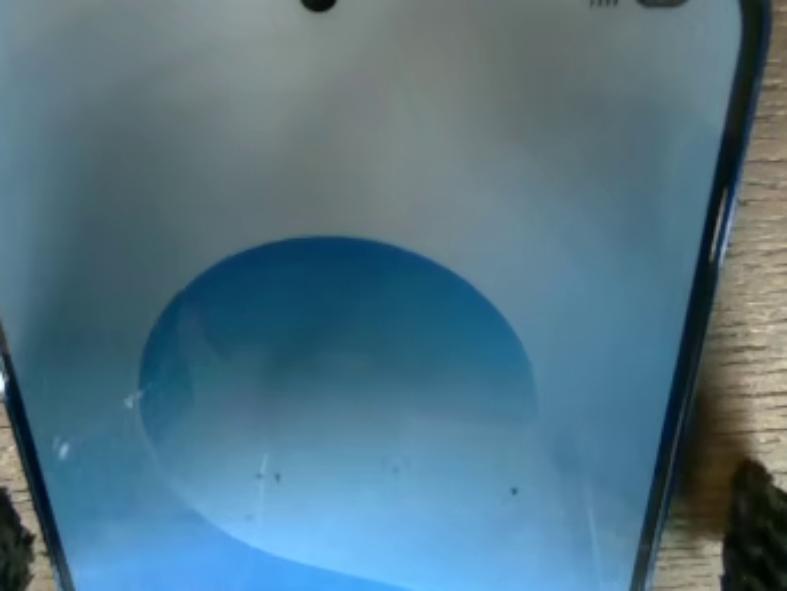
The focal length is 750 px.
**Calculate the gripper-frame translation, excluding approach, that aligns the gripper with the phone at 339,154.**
Left 0.003 metres, up 0.051 metres

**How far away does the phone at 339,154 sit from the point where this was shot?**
0.068 metres

